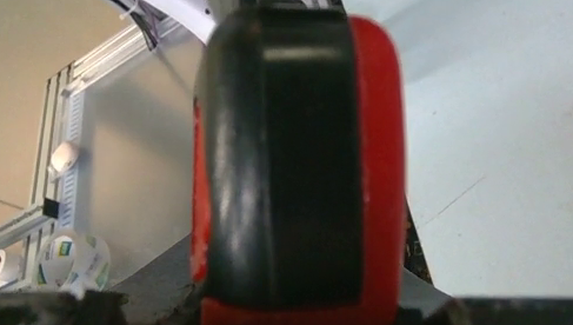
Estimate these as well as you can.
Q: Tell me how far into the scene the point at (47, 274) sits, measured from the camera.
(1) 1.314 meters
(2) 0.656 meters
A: (2)
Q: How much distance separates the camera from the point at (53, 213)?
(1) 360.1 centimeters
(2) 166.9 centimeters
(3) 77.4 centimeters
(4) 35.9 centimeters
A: (3)
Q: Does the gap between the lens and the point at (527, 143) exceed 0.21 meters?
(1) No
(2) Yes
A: (2)
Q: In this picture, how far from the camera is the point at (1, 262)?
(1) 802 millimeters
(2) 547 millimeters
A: (1)
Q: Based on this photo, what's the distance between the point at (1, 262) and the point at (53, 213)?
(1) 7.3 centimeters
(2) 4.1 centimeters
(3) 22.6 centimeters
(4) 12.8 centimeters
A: (4)
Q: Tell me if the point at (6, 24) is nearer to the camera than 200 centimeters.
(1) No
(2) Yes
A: (2)
